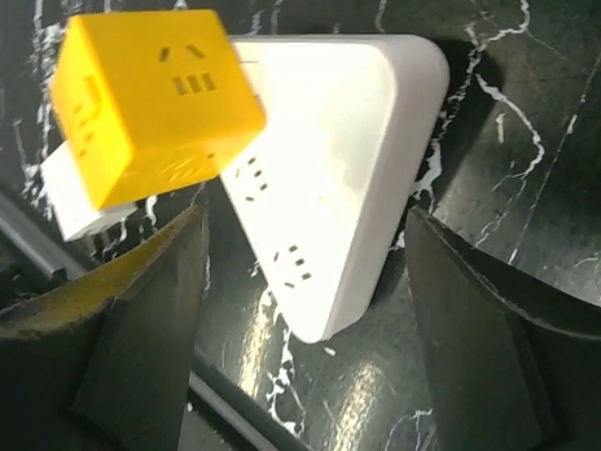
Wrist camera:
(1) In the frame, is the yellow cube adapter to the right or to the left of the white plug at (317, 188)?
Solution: Left
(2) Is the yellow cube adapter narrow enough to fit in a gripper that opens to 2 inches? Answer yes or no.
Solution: No
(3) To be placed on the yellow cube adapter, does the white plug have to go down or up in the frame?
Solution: Up
